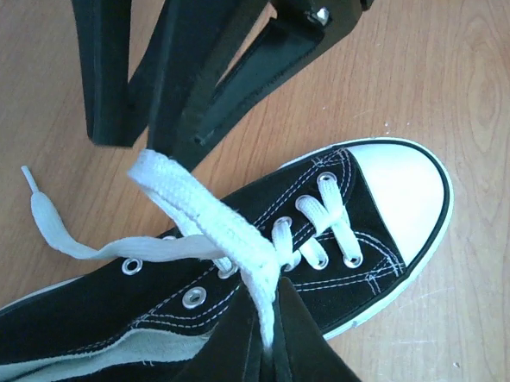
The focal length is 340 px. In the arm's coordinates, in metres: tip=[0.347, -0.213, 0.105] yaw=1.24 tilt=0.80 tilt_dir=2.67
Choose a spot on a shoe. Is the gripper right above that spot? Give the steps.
Shoe: pixel (353, 214)
Spot straight below the gripper: (267, 298)
Gap right in the picture ≈ 0.051 m
Gap up in the picture ≈ 0.040 m
Picture right, in the arm's axes = (cos(yaw), sin(yaw)) = (cos(1.24), sin(1.24)) = (0.325, 0.946)
Picture up, in the arm's axes = (-sin(yaw), cos(yaw)) = (-0.946, 0.325)
Move = gap right · picture right + gap up · picture up = 0.051 · (0.325, 0.946) + 0.040 · (-0.946, 0.325) = (-0.021, 0.061) m
Target = tip + move = (0.347, -0.213) + (-0.021, 0.061) = (0.326, -0.152) m
Length of the move = √((-0.021)² + 0.061²) = 0.065 m
Lined up (within 0.02 m)? 0.065 ≥ 0.02, so no
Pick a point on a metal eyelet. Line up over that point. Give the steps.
Metal eyelet: pixel (194, 297)
Spot straight below the gripper: (267, 298)
Gap right in the picture ≈ -0.022 m
Gap up in the picture ≈ 0.001 m
Picture right, in the arm's axes = (cos(yaw), sin(yaw)) = (cos(1.24), sin(1.24)) = (0.325, 0.946)
Picture up, in the arm's axes = (-sin(yaw), cos(yaw)) = (-0.946, 0.325)
Move = gap right · picture right + gap up · picture up = -0.022 · (0.325, 0.946) + 0.001 · (-0.946, 0.325) = (-0.008, -0.020) m
Target = tip + move = (0.347, -0.213) + (-0.008, -0.020) = (0.339, -0.233) m
Length of the move = √((-0.008)² + (-0.020)²) = 0.022 m
Lined up before moving (within 0.02 m)? 0.022 ≥ 0.02, so no
